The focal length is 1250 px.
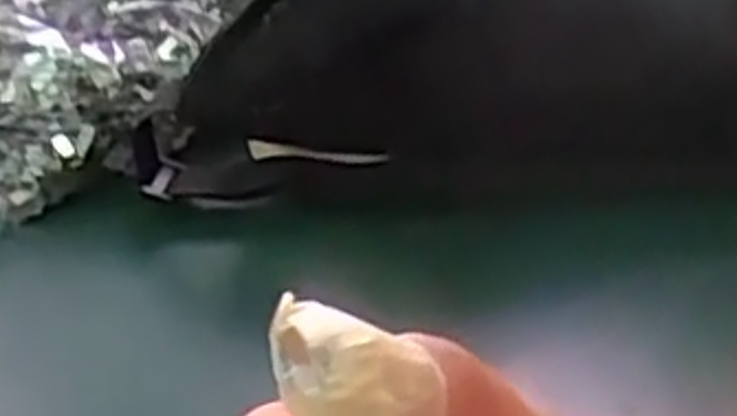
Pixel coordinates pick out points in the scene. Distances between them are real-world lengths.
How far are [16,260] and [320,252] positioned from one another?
0.422ft

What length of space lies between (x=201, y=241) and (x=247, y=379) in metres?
0.067

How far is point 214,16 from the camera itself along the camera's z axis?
64.7 cm

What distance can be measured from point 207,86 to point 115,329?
0.114 meters

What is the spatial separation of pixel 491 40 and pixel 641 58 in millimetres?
69

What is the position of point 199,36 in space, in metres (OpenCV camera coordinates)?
(-0.083, -0.085, 0.638)

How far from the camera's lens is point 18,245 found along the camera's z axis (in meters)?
0.561

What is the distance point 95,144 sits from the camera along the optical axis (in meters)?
0.577

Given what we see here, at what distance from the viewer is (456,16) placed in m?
0.502

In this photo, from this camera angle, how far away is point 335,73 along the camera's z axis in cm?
51.6

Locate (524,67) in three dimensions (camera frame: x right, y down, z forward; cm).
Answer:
(6.4, -5.8, 51.1)

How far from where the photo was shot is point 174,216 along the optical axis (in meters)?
0.546

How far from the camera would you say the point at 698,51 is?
531mm

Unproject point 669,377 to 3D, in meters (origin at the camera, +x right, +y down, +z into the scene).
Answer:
(0.145, 0.082, 0.586)

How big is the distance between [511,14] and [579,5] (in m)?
0.031

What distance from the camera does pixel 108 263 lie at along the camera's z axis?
54.9 centimetres

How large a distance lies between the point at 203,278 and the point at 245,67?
0.095 meters

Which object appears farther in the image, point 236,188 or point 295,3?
point 236,188

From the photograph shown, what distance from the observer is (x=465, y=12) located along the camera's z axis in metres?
0.501
